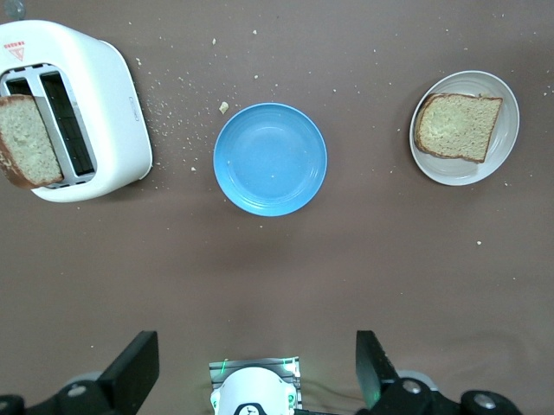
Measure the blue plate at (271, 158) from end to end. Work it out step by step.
Physical size ≈ 19.8 cm
Opposite edges: (213, 159), (327, 159)
Apparent size = 327 - 213 = 114 px
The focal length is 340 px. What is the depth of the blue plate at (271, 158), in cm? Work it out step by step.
Depth = focal length * physical size / apparent size = 340 * 19.8 / 114 = 59.1 cm
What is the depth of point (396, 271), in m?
0.680
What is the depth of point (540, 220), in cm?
66.4
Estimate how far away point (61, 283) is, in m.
0.650
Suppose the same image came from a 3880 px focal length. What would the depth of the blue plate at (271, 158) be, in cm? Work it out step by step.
Depth = focal length * physical size / apparent size = 3880 * 19.8 / 114 = 673.9 cm
